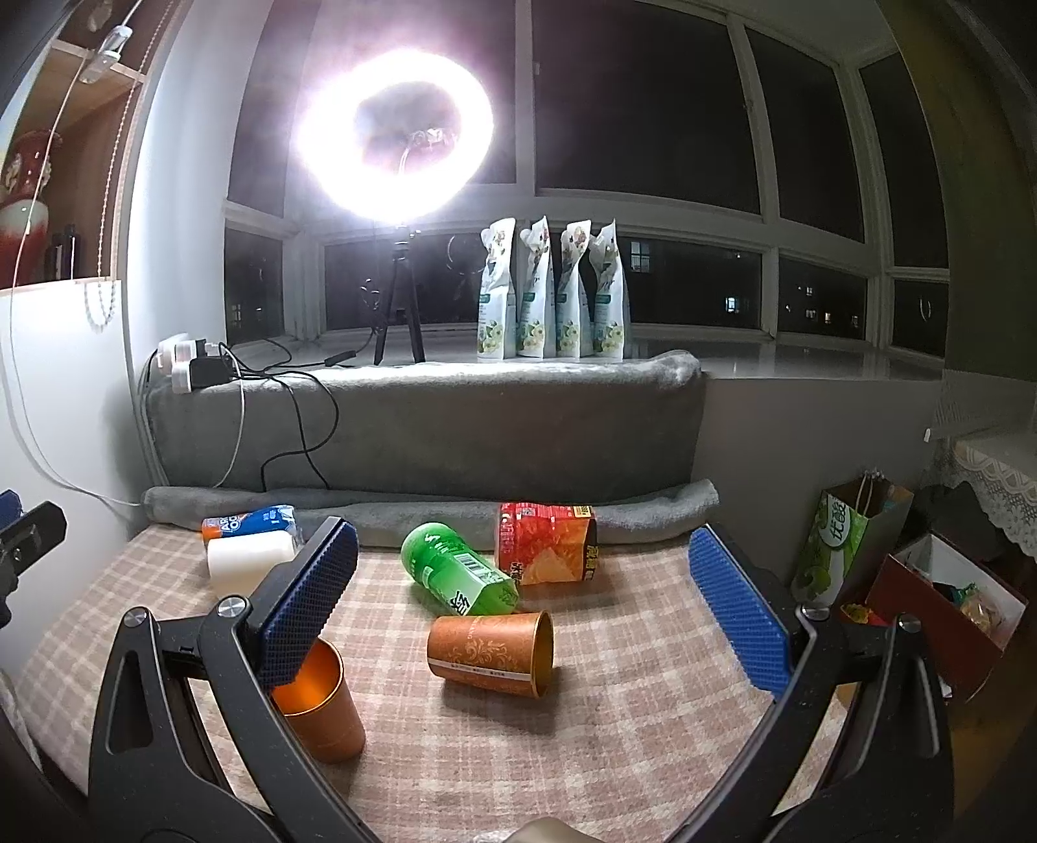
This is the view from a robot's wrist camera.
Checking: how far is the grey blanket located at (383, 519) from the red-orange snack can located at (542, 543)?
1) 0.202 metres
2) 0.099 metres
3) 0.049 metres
1

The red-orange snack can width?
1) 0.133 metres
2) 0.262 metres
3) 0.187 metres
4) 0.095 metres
4

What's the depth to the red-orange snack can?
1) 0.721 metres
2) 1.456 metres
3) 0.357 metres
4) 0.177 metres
3

